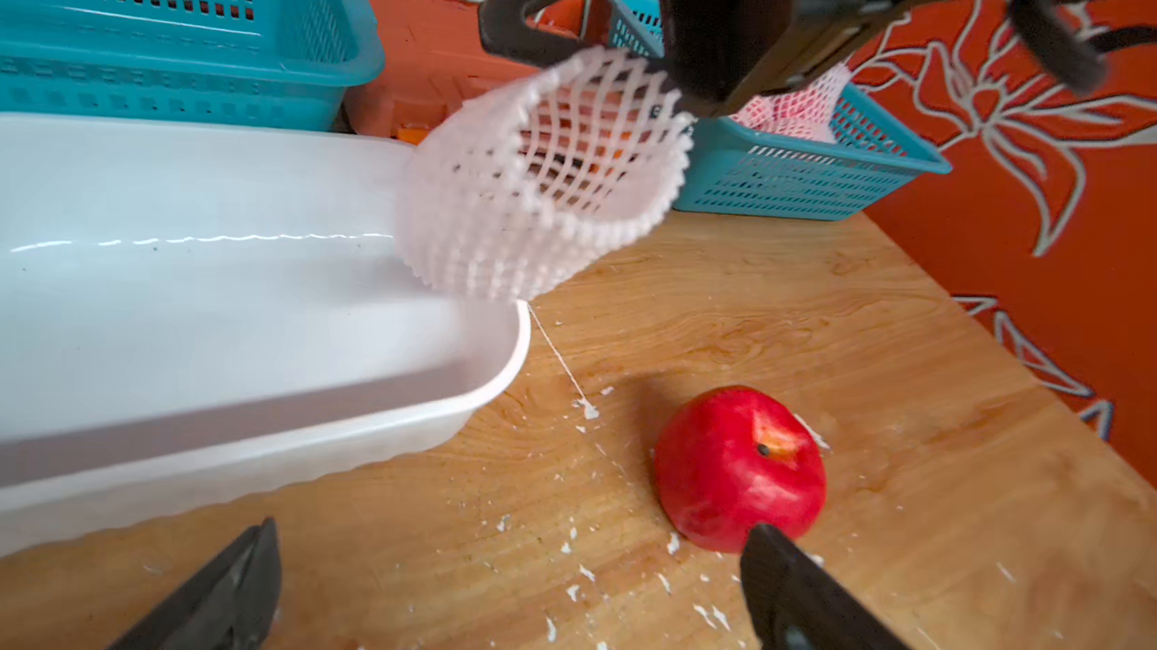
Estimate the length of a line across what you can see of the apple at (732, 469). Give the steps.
Actual span ≈ 8.1 cm
Opposite edges: (655, 489), (820, 447)
Apparent span = √((820 − 655)² + (489 − 447)²) = 170 px
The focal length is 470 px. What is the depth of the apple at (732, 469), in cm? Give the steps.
Depth = focal length × actual span ÷ apparent span = 470 × 8.1 ÷ 170 = 22.4 cm
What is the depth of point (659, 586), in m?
0.225
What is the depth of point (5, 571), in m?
0.157
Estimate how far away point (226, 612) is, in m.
0.080
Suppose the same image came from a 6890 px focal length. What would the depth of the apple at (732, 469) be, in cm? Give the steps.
Depth = focal length × actual span ÷ apparent span = 6890 × 8.1 ÷ 170 = 328.3 cm
